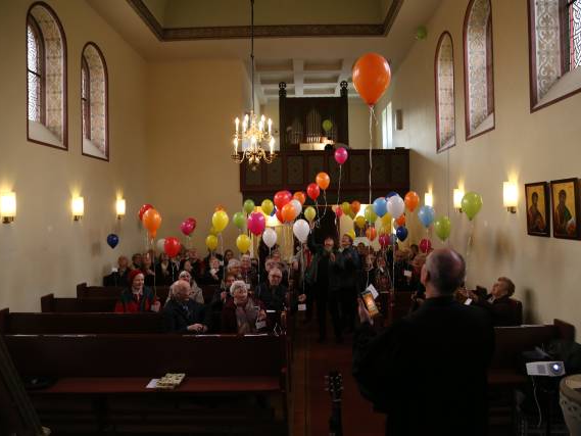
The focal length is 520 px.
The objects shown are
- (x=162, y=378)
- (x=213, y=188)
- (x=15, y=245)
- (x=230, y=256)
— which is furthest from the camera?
(x=213, y=188)

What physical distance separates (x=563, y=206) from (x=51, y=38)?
29.7 ft

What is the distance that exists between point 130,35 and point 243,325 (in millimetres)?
9490

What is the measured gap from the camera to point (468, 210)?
8.07 metres

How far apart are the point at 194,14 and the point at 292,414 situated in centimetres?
1101

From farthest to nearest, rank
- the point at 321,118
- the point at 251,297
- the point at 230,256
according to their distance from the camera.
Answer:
the point at 321,118, the point at 230,256, the point at 251,297

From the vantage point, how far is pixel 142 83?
48.0ft

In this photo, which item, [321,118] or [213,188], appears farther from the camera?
[321,118]

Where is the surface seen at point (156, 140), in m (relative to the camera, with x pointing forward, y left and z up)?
(14.96, 3.80, 2.21)

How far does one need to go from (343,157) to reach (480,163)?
3311mm

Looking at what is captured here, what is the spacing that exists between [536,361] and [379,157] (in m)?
10.2

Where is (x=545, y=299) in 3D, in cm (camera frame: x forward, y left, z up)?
(671, -331, -106)

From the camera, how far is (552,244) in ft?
21.4

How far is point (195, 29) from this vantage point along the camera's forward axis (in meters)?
13.4

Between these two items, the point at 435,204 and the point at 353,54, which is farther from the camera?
the point at 353,54

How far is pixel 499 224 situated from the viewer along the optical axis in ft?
26.9

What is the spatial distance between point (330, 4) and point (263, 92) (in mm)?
8647

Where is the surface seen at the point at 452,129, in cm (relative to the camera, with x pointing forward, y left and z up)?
(1124, -351, 192)

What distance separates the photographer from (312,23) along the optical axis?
1336 centimetres

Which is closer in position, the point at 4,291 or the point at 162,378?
the point at 162,378

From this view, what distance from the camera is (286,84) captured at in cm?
1927

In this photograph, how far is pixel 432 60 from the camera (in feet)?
38.9

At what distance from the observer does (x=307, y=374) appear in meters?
7.27
